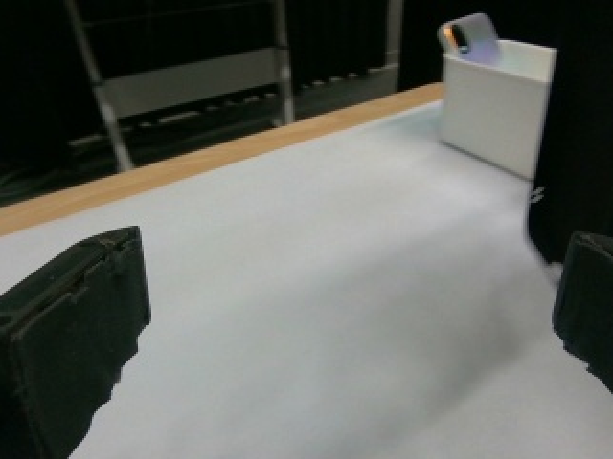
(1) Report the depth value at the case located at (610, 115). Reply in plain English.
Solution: The case located at (610, 115) appears at a camera distance of 17.2 centimeters.
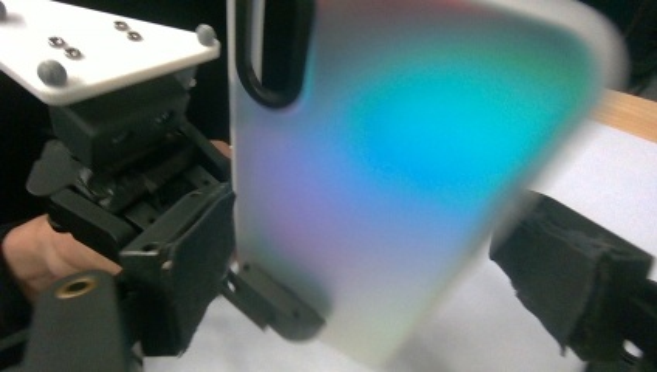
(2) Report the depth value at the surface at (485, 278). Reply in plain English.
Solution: The surface at (485, 278) appears at a camera distance of 26.2 centimeters.
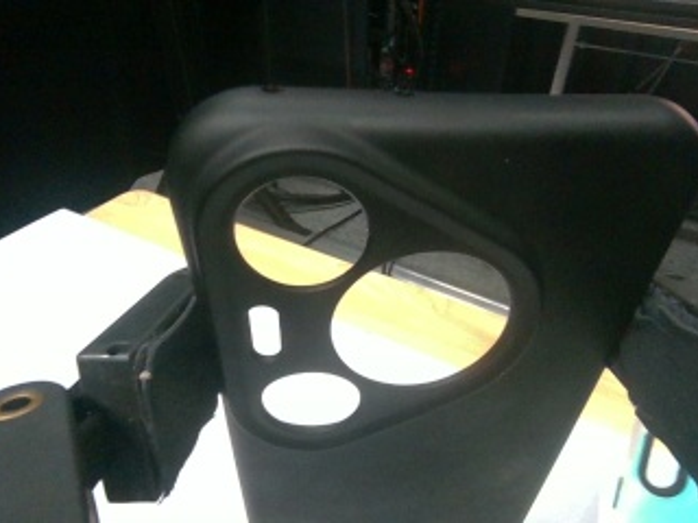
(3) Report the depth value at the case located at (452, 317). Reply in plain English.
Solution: The case located at (452, 317) appears at a camera distance of 44.7 centimeters.
